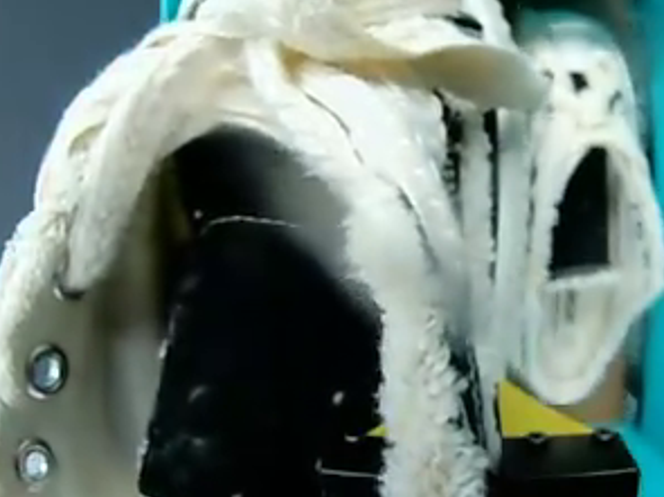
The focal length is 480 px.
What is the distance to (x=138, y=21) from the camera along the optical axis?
324mm

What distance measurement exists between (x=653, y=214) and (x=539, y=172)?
6.9cm

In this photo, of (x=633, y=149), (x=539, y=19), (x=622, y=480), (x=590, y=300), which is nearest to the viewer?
(x=622, y=480)

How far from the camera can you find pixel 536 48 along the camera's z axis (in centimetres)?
24.3

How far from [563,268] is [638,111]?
135 mm

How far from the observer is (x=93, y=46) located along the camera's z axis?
0.334m

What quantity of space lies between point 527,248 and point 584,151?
0.063 meters

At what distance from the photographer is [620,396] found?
1.114 feet

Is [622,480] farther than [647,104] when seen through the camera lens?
No

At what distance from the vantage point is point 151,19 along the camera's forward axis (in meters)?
0.322

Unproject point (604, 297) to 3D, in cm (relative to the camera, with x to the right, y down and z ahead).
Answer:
(17.7, 3.5, 27.7)

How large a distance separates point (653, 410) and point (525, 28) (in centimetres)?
31.0

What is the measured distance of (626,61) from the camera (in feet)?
0.889

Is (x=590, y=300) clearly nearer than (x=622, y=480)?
No

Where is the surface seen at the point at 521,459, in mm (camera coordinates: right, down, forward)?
(32, 40, 77)

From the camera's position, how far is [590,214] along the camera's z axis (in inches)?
9.78

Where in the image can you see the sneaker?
(282,248)

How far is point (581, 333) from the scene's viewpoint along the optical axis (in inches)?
11.64
